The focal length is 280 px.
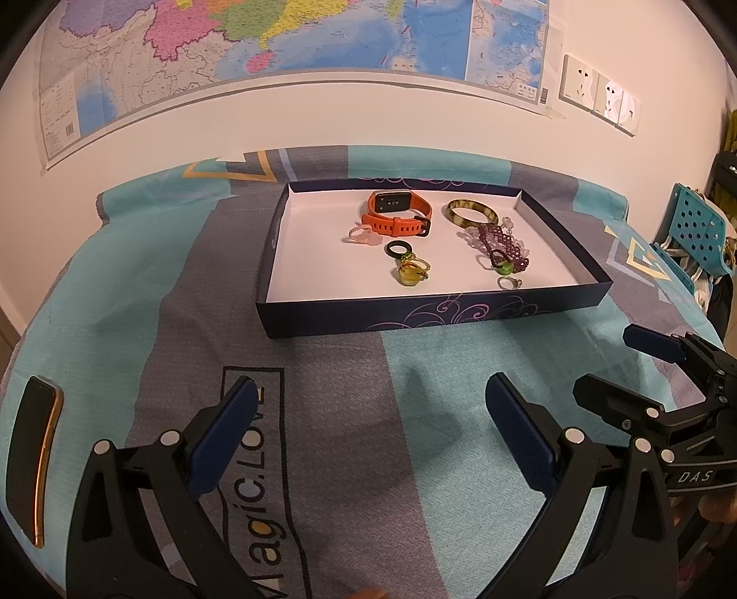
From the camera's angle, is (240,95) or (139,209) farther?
(139,209)

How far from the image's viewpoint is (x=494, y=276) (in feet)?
0.755

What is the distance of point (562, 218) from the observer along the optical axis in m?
0.326

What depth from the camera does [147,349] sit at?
0.155 metres

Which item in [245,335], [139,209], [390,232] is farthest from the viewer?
[139,209]

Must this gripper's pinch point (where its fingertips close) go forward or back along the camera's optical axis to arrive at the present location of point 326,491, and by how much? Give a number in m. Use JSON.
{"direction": "back", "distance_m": 0.019}

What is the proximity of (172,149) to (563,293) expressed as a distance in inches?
19.98

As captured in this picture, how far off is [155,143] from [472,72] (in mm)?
472

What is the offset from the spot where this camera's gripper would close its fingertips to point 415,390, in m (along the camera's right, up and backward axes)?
(0.026, -0.019, -0.025)

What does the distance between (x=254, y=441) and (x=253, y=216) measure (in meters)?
0.235

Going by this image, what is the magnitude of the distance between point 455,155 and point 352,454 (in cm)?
39.3

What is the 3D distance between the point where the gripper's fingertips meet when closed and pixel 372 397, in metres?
0.030

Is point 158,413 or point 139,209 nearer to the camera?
point 158,413

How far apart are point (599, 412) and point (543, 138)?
44.7 centimetres

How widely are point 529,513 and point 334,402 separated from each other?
128mm

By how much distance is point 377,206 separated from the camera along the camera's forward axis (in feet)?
0.936

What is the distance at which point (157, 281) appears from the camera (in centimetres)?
20.3

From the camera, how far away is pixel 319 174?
13.97 inches

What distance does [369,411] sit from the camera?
0.145 metres

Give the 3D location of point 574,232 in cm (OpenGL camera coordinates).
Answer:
(27.9, 8.8, -30.7)

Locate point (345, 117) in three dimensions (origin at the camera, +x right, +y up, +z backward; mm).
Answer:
(-33, 240, -324)

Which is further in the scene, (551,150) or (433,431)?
(551,150)

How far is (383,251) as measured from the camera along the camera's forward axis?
24.4cm

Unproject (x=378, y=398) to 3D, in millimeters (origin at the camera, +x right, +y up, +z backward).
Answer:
(4, -57, -151)

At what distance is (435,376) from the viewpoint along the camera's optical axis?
163 mm

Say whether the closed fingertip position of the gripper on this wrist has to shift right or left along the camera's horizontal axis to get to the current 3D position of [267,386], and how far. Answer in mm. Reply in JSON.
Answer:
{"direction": "left", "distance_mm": 59}

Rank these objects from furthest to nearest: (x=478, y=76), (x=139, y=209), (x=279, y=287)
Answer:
(x=139, y=209) → (x=478, y=76) → (x=279, y=287)
